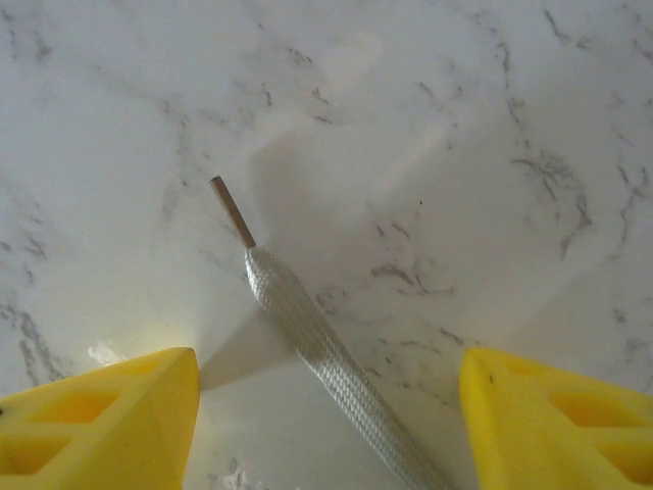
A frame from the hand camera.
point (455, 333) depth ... 94 millimeters.
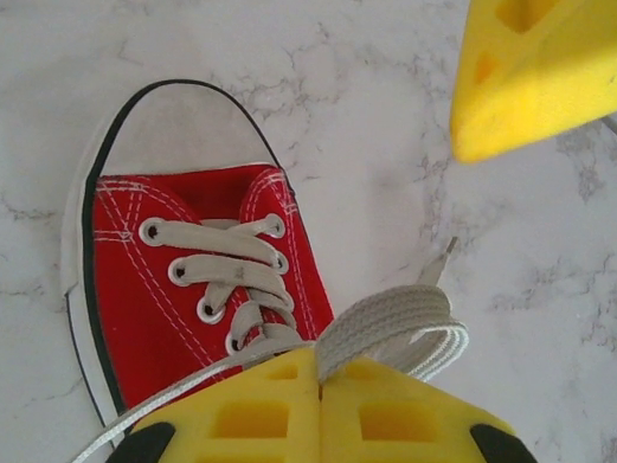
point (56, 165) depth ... 188 millimeters.
